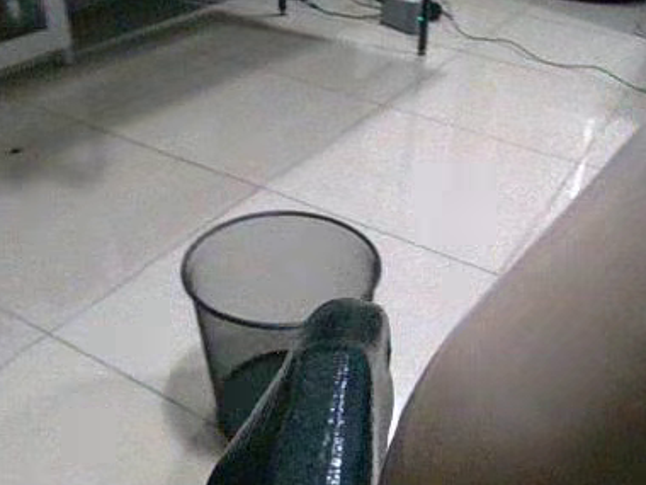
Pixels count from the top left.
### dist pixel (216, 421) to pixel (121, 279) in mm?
roughly 360 mm

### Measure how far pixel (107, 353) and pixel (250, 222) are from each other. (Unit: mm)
roughly 324 mm

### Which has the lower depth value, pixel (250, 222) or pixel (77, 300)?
pixel (250, 222)

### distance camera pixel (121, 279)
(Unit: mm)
roughly 1161 mm

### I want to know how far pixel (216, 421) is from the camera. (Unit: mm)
roughly 907 mm

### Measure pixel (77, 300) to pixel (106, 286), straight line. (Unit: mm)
roughly 49 mm

